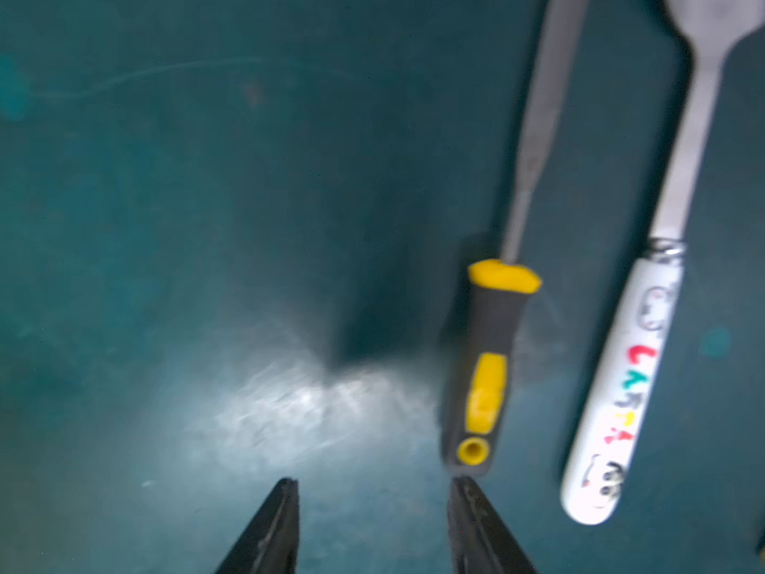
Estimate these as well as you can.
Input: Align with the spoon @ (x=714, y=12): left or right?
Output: right
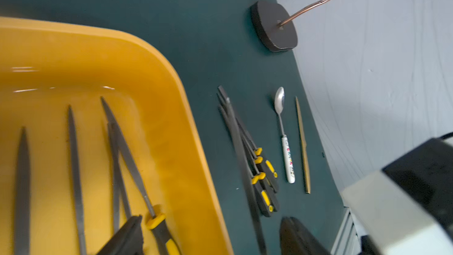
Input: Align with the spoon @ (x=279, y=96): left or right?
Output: right
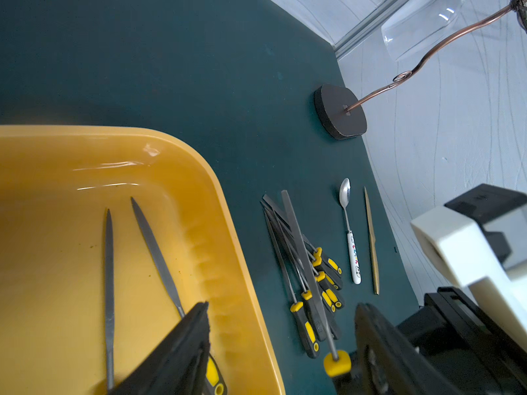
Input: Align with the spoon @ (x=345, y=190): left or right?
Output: right
